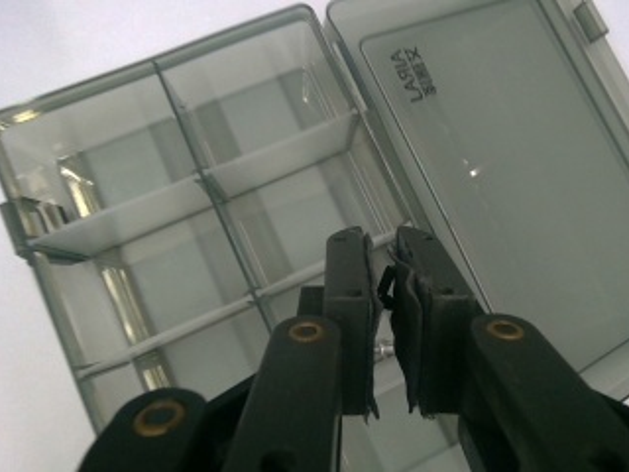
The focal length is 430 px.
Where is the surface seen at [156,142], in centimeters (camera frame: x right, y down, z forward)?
(-7.2, -4.3, 20.0)

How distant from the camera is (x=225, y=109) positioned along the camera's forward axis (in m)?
0.204

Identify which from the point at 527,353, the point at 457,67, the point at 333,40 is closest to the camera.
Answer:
the point at 527,353

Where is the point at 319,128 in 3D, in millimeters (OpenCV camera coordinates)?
(2, -40, 161)

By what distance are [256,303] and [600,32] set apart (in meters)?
0.214

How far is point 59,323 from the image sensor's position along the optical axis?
152 millimetres

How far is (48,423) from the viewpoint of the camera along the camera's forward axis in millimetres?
184

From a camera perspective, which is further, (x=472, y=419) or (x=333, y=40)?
(x=333, y=40)

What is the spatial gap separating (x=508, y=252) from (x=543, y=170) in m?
0.045

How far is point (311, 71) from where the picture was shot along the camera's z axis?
20.7cm

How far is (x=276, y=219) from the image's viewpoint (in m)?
0.197

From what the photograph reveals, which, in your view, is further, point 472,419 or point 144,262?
point 144,262

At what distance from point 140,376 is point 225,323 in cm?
4.1

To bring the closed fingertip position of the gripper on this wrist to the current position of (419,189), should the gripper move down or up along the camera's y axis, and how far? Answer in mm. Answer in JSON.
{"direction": "up", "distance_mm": 28}

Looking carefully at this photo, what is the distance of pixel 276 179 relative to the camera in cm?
19.9

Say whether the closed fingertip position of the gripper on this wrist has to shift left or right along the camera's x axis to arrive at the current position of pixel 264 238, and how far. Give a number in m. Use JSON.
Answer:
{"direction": "left", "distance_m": 0.038}

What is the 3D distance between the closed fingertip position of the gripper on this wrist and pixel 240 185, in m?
0.091

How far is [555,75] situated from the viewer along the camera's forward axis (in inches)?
8.14

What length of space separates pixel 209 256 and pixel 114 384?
6.6 cm

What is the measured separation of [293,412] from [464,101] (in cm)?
18.4

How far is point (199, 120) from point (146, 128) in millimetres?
24

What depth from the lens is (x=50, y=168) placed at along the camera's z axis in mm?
198

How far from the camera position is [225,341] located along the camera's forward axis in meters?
0.189

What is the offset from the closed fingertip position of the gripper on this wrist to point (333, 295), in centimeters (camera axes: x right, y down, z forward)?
(-1.3, 0.4, -3.5)

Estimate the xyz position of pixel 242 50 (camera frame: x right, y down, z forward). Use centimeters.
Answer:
(-2.9, -7.5, 17.5)

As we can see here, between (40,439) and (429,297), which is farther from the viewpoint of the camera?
(40,439)

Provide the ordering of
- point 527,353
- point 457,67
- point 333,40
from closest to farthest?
1. point 527,353
2. point 333,40
3. point 457,67
